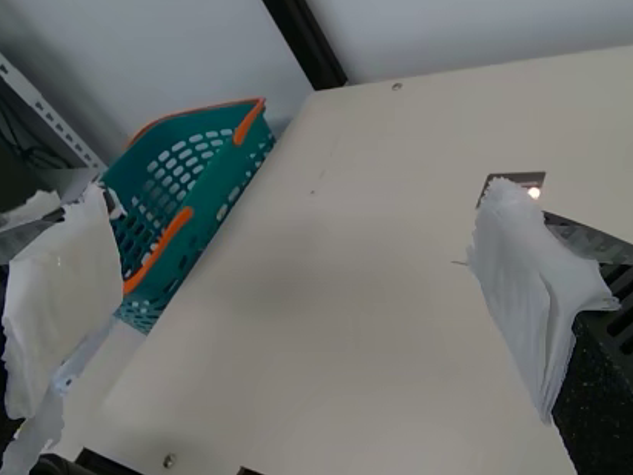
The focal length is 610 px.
As seen in the photo, which lies farther from the camera: the surface at (352, 234) or the surface at (103, 46)? The surface at (103, 46)
Estimate depth: the surface at (265, 463). 53.6 cm
Camera-to-surface at (102, 385) range? 76.2 cm
Which one is closer to the lens, the surface at (338, 423) or the surface at (372, 105), in this image? The surface at (338, 423)
Tell me the distance from the camera to the surface at (619, 140). 57.9 cm
